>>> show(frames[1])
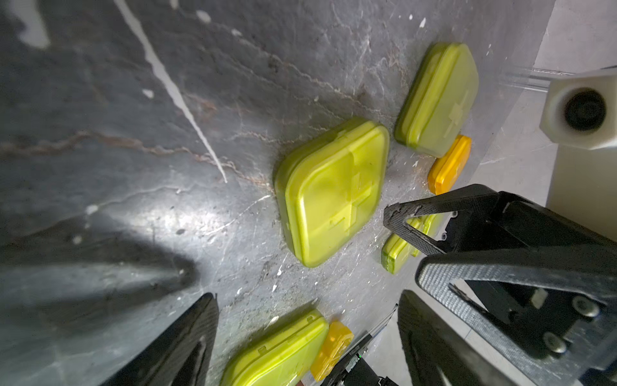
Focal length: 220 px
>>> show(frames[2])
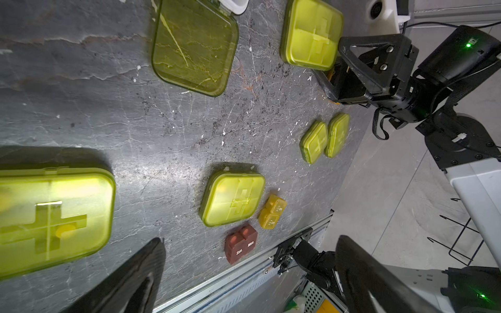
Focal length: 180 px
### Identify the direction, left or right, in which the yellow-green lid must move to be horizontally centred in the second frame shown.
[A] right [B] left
A

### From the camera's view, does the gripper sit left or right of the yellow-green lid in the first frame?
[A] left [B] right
A

